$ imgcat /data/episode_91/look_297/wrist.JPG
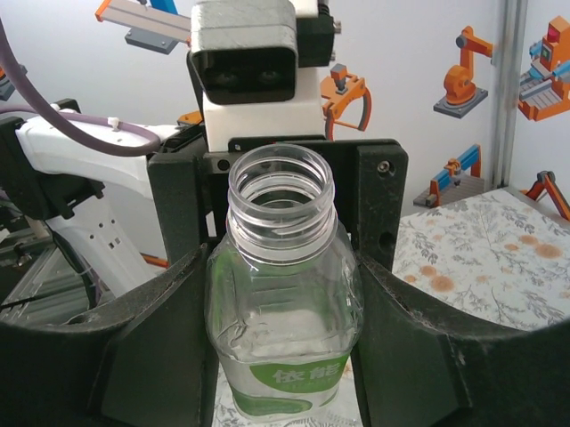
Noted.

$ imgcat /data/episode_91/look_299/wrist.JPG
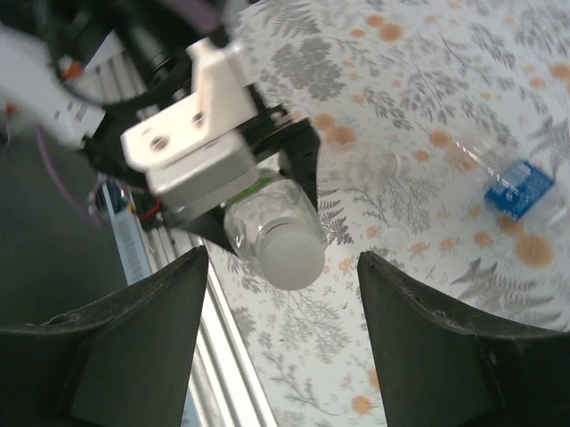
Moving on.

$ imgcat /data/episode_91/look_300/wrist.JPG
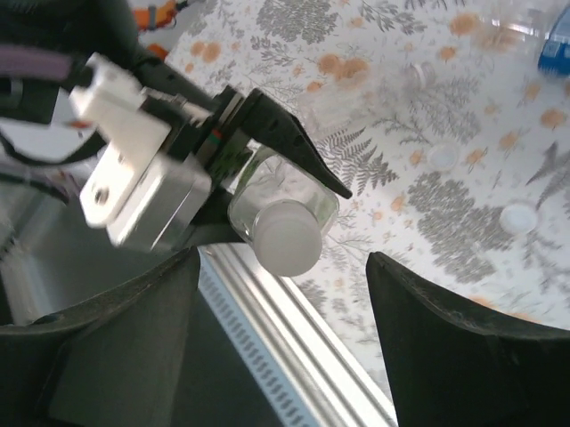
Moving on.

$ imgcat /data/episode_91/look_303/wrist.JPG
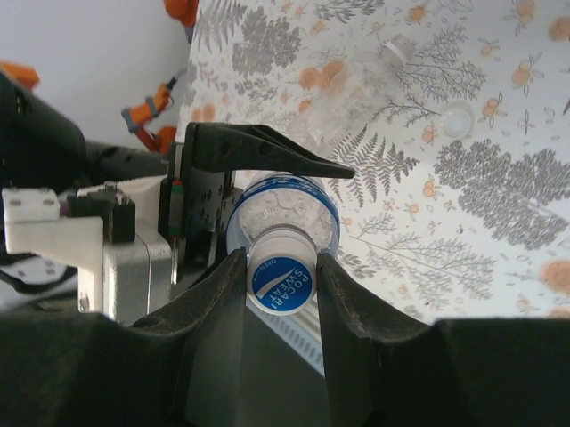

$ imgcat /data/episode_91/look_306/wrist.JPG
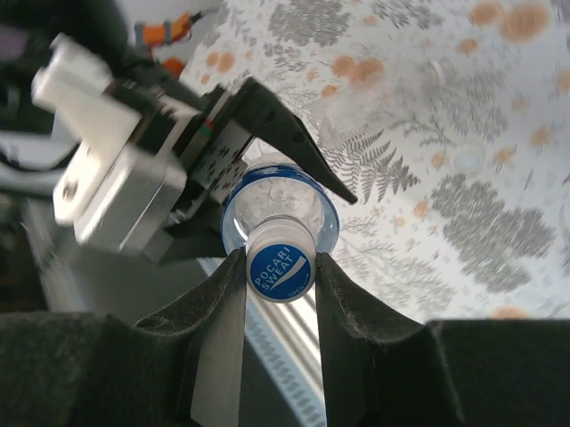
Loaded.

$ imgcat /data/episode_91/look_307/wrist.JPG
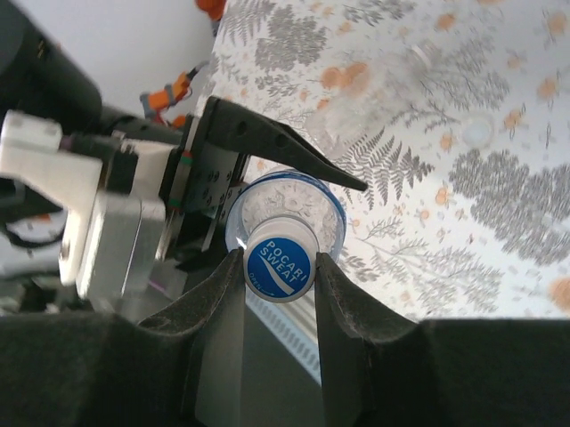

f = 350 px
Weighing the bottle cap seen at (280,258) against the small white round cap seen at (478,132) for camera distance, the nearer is the bottle cap.
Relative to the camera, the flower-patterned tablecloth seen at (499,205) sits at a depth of 33.7 centimeters.
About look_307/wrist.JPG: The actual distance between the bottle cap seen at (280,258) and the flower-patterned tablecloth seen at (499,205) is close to 29.1 centimeters.
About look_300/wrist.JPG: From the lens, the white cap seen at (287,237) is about 16.0 centimeters away.
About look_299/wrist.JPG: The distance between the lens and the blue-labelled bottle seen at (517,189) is 39.6 centimeters.
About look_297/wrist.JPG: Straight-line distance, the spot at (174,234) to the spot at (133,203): 67.9 centimeters.
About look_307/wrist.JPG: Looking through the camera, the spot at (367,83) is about 44.5 centimeters away.
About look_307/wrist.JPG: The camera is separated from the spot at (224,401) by 7.4 centimeters.
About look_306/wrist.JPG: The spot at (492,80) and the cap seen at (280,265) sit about 36.2 centimeters from each other.
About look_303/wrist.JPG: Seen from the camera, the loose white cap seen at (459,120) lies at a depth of 35.2 centimeters.
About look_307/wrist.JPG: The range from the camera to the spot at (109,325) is 3.3 centimeters.
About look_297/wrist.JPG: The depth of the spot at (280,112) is 16.8 centimeters.
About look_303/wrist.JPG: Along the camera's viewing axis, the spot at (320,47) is 47.0 centimeters out.
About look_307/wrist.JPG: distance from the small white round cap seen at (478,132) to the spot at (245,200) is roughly 28.6 centimeters
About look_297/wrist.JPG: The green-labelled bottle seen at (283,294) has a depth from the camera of 11.2 centimeters.
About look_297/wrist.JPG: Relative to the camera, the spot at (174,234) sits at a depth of 15.9 centimeters.
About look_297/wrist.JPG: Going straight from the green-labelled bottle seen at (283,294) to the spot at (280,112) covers 9.3 centimeters.
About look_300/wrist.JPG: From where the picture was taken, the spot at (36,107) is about 21.5 centimeters away.
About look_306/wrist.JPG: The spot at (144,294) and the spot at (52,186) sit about 31.7 centimeters from each other.
